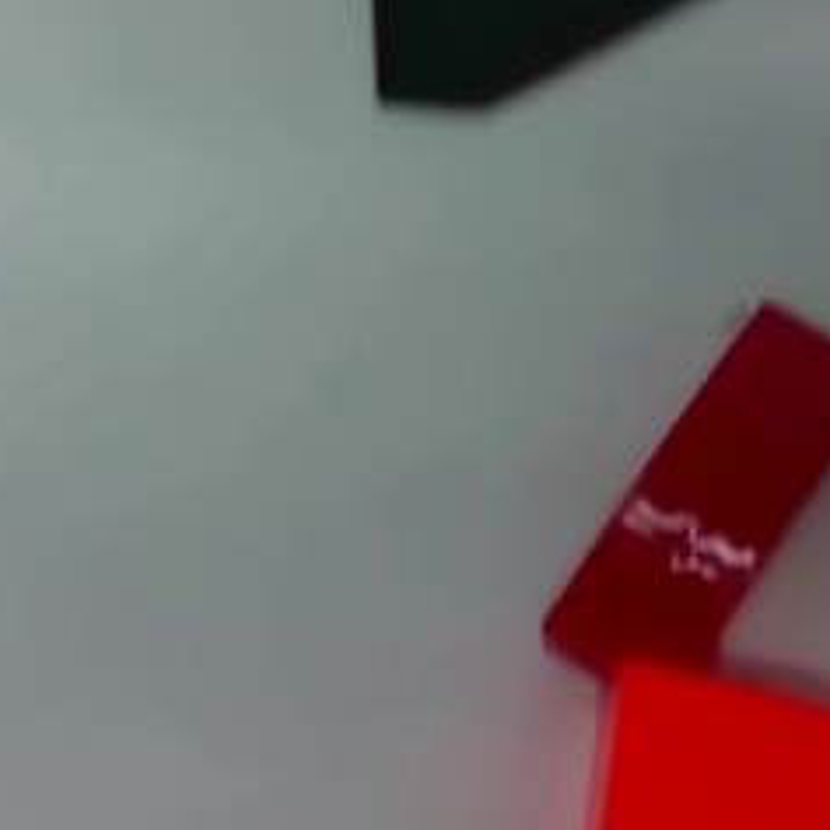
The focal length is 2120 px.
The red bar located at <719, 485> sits 22 centimetres from the camera.
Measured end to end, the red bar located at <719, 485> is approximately 5 centimetres.
